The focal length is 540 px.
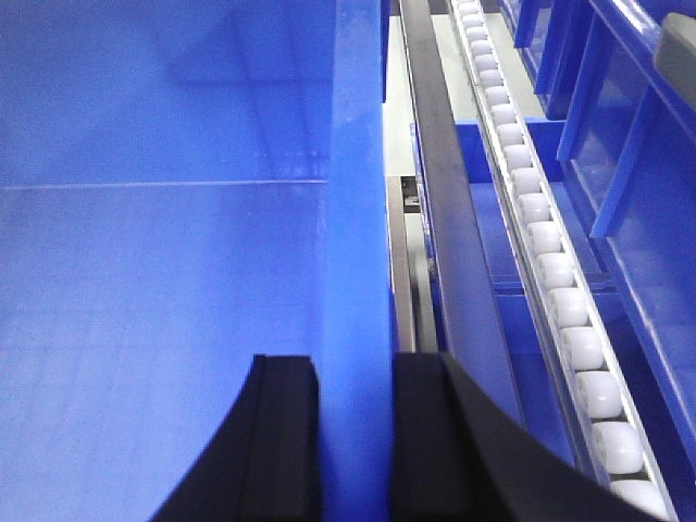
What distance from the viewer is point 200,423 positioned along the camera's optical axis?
0.260 m

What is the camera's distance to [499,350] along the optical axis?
324 mm

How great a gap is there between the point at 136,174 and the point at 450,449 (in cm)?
30.0

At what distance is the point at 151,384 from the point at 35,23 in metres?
0.202

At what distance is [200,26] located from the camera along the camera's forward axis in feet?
0.916

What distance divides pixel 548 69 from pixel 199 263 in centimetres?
46.3

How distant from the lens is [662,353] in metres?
0.364

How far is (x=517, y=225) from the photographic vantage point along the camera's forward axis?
1.565ft

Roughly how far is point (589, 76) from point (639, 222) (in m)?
0.144

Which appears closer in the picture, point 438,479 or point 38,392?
point 438,479

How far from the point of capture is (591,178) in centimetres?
48.5

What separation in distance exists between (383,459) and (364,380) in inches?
0.59

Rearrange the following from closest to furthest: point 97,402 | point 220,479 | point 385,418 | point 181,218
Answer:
point 220,479, point 385,418, point 97,402, point 181,218

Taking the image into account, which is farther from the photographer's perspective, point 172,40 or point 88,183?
point 88,183

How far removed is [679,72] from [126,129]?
11.27 inches

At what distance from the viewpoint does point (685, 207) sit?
1.089ft

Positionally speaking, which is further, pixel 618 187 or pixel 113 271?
pixel 618 187

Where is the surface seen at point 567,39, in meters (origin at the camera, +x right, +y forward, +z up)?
(0.217, 0.533, 0.203)

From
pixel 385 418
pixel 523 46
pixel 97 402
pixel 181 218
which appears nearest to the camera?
pixel 385 418

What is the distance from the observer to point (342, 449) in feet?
0.314

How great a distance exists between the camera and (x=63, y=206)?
351 mm

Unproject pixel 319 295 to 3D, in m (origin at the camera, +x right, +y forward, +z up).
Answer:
(-0.016, 0.311, -0.029)

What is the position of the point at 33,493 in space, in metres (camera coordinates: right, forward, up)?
(-0.159, 0.275, -0.126)
